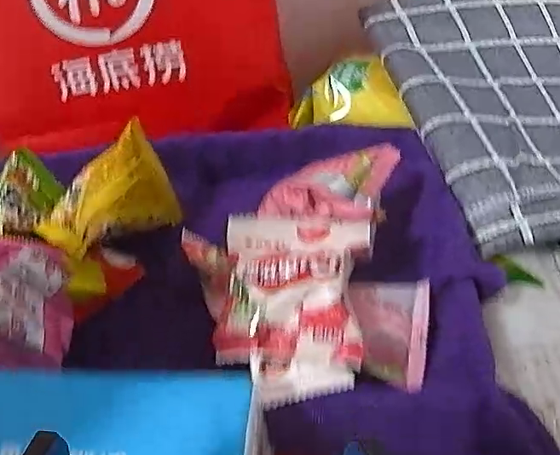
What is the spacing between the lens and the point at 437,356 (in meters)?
0.219

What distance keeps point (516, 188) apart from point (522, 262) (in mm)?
43

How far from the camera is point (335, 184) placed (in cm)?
25.9

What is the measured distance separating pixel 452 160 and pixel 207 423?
0.218 meters

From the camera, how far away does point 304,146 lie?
35.2 cm

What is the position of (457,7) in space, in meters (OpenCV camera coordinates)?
(0.145, -0.179, 0.380)

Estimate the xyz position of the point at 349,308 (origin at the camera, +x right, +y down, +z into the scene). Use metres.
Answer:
(0.029, 0.033, 0.215)

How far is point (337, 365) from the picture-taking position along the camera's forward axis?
204 mm

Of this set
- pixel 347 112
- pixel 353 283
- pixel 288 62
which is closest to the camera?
pixel 353 283

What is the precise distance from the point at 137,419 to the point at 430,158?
236 millimetres

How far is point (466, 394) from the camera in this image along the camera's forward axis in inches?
7.35

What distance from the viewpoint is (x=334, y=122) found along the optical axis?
0.358 meters

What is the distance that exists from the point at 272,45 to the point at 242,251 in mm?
162

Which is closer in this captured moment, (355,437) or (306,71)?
(355,437)

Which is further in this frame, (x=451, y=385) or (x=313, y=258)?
(x=313, y=258)

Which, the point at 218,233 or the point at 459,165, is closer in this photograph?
the point at 459,165

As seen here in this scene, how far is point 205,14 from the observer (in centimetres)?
31.6

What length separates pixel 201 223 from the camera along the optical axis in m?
0.335

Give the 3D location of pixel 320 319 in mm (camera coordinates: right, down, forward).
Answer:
(17, 37, 212)

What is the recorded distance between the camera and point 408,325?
24.1 centimetres

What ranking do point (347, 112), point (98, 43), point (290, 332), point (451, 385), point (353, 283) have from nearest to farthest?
point (451, 385), point (290, 332), point (353, 283), point (98, 43), point (347, 112)

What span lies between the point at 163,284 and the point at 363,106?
18.5cm

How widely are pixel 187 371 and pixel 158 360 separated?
18 mm
